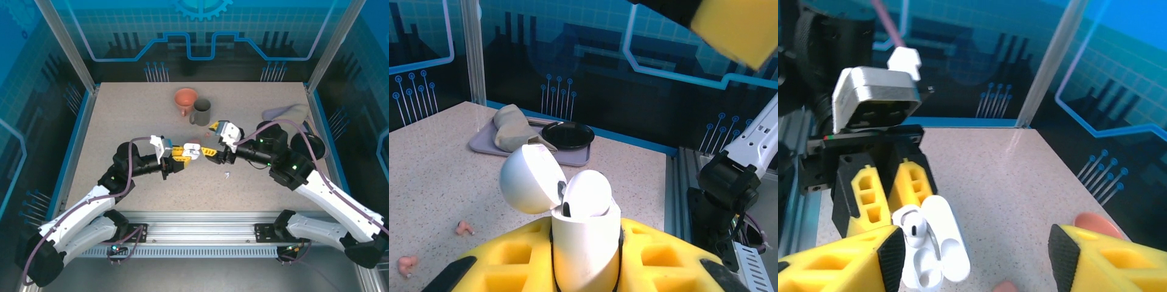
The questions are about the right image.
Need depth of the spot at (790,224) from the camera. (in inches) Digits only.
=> 16.6
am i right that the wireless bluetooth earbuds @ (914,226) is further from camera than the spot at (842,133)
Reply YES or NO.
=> NO
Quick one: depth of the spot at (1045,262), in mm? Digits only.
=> 498
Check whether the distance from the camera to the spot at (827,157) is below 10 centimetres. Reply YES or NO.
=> NO
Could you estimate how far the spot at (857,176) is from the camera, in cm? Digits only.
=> 16.6
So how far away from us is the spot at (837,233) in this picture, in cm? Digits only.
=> 42.8
